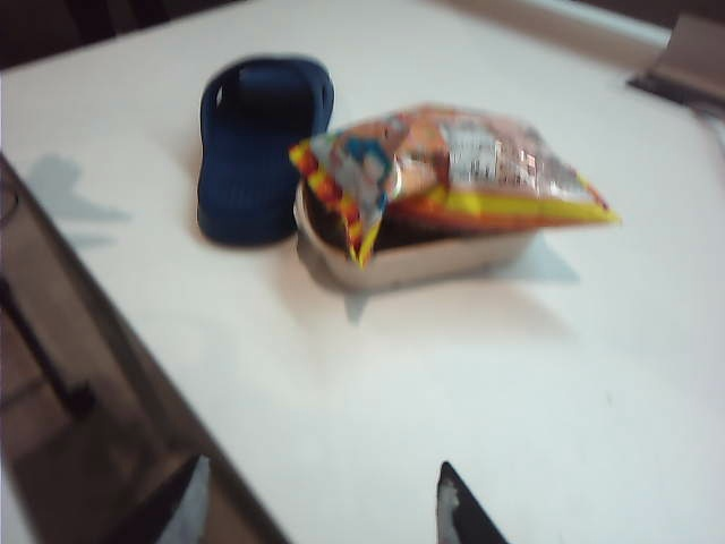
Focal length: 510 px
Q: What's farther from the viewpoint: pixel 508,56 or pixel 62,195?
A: Pixel 508,56 is the farther one.
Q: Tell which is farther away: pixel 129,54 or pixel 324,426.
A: The farther one is pixel 129,54.
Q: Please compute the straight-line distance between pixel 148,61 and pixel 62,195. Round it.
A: Around 10 inches, point to point.
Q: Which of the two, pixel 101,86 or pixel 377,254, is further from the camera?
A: Pixel 101,86 lies farther out.
